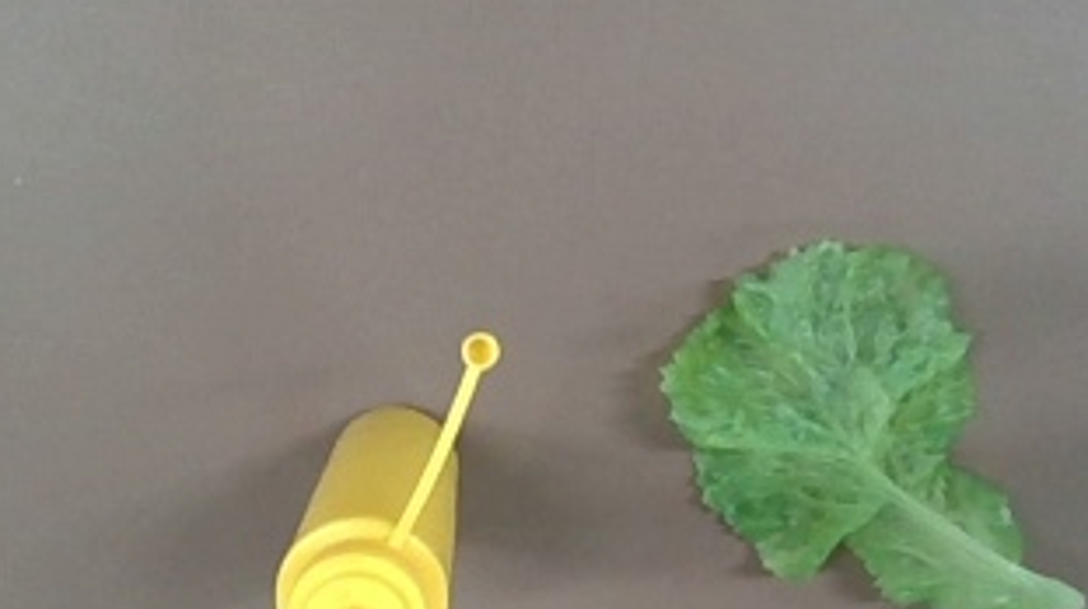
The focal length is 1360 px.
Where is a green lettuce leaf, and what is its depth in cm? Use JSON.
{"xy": [823, 390], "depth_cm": 48.8}
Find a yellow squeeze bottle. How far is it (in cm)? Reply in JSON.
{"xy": [372, 554], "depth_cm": 36.4}
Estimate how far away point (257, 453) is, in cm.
50.6
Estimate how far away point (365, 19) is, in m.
0.475
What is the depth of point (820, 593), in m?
0.527
